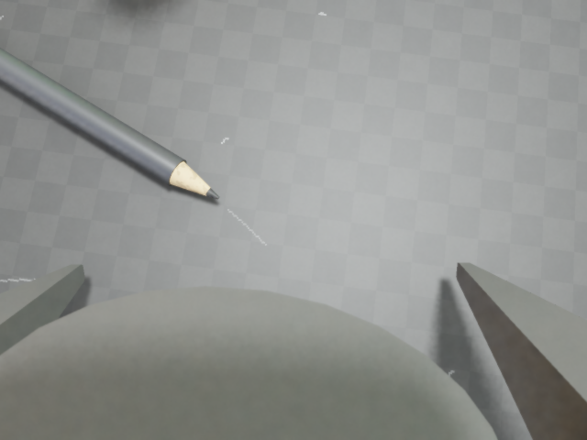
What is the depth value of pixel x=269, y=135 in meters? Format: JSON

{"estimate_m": 0.152}

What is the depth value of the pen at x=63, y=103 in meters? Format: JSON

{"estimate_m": 0.145}

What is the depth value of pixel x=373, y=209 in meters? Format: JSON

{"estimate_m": 0.148}

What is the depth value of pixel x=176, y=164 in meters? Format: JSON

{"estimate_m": 0.141}

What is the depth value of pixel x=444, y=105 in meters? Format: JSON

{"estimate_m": 0.154}

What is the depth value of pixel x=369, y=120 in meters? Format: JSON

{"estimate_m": 0.153}

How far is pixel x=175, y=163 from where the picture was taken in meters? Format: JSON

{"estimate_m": 0.142}

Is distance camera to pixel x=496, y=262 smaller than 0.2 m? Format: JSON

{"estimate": true}

